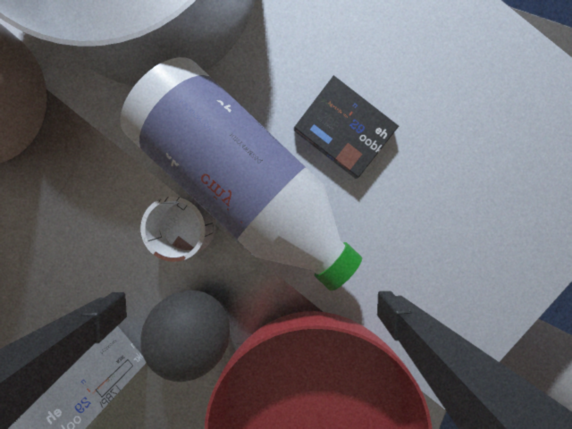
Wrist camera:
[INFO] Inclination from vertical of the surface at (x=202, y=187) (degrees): 54
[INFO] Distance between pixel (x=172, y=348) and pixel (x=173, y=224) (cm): 8.8
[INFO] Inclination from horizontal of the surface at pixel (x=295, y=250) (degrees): 37
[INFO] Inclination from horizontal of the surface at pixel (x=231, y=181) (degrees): 8
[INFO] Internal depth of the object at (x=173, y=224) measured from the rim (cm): 2.6
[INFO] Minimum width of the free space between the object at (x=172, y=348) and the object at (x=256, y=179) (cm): 4.4
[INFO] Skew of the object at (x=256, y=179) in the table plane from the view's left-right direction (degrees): 43
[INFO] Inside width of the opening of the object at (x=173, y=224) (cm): 3.7
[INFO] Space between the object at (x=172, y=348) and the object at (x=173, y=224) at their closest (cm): 2.1
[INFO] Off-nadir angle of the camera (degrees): 4
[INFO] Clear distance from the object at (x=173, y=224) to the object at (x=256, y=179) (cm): 0.4
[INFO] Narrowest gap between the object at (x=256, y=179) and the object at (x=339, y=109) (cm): 2.0
